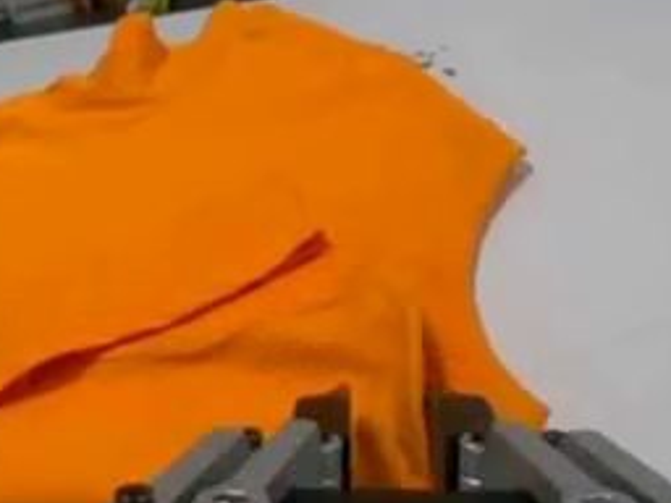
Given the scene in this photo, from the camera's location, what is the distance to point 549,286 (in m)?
0.279

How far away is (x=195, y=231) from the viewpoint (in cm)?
33.5

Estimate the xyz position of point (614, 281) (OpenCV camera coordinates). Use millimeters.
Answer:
(89, 9, 274)

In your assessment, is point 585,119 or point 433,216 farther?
point 585,119

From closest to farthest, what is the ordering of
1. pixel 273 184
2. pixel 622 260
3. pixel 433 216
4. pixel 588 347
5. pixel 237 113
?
pixel 588 347 → pixel 622 260 → pixel 433 216 → pixel 273 184 → pixel 237 113

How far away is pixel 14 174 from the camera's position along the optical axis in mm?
418

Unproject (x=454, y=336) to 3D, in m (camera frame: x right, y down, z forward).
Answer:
(0.036, 0.025, 0.259)

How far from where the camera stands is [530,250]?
296mm

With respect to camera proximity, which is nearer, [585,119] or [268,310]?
[268,310]

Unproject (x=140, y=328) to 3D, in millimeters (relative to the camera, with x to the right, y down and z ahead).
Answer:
(-65, 26, 291)

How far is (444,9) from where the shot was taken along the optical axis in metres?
0.498

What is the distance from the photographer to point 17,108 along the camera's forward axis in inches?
18.55

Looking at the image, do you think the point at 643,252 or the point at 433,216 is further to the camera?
the point at 433,216

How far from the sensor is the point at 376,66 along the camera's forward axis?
0.422 metres

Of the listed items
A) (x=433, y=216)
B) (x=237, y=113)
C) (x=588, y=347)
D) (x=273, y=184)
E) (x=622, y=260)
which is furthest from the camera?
(x=237, y=113)

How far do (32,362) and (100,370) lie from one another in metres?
0.025

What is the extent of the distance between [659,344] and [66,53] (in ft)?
1.445

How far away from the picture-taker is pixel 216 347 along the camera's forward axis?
0.274 metres

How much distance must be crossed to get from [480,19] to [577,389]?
28.6 centimetres

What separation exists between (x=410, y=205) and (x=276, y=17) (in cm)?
22.5

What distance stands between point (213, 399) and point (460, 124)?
0.165 metres

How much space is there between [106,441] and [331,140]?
7.05 inches

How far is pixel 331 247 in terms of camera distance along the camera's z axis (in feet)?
1.030
